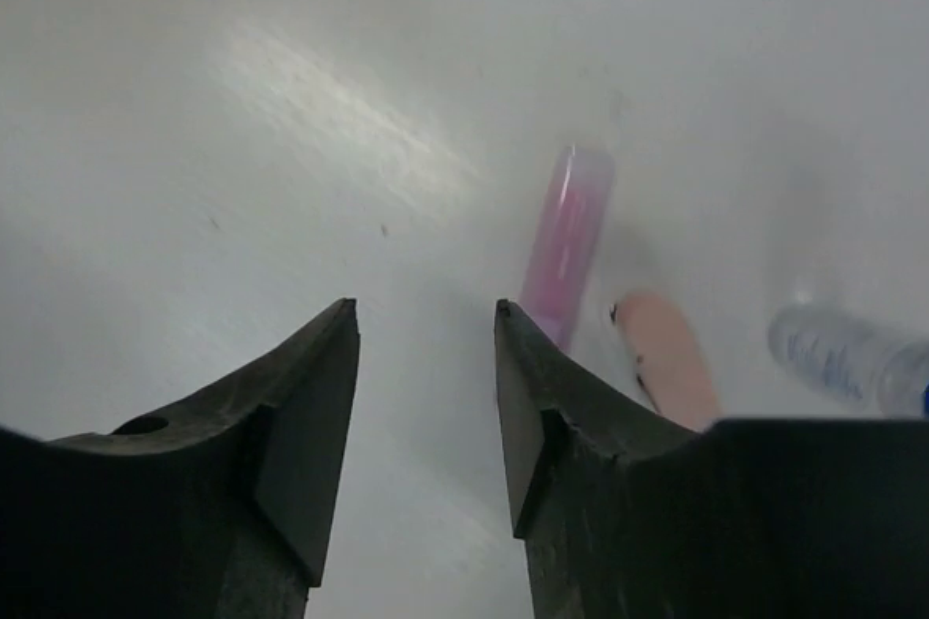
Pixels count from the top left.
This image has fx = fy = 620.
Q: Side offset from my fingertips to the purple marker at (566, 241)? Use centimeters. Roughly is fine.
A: right 6
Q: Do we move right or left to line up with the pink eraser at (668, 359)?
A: right
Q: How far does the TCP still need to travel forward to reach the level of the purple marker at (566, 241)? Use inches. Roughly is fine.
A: 4
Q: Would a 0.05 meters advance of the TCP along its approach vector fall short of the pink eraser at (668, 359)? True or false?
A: false
